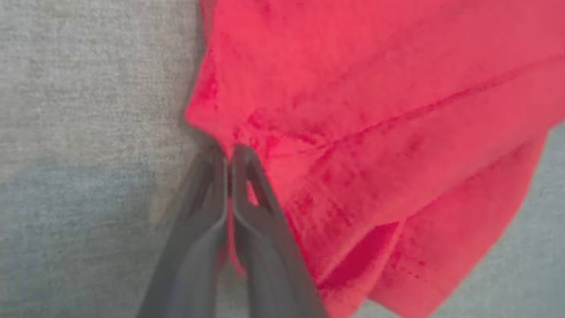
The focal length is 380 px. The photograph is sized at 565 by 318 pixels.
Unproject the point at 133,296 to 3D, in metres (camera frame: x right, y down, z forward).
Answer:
(-0.041, 0.038, 0.102)

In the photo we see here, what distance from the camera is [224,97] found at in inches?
4.31

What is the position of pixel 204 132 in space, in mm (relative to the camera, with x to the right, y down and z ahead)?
(-23, -8, 111)

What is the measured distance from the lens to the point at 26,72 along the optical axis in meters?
0.09

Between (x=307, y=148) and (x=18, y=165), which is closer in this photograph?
(x=18, y=165)

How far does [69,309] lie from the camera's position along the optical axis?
94 millimetres

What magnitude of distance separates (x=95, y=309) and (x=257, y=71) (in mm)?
81

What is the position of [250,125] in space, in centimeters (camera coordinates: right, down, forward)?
(-1.0, -1.0, 11.4)

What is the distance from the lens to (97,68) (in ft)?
0.31

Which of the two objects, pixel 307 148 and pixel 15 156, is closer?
pixel 15 156

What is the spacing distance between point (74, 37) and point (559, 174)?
8.79 inches

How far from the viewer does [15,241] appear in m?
0.09

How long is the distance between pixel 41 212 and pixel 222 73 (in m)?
0.06

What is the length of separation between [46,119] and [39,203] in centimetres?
2.1

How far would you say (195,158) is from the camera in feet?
0.34

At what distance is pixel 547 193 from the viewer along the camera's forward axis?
195 mm

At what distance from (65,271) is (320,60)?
0.310ft

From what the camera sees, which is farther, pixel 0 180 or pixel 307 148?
pixel 307 148

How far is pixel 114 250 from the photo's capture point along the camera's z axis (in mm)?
99

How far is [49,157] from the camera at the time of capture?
90 millimetres

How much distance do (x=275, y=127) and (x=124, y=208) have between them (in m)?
0.05
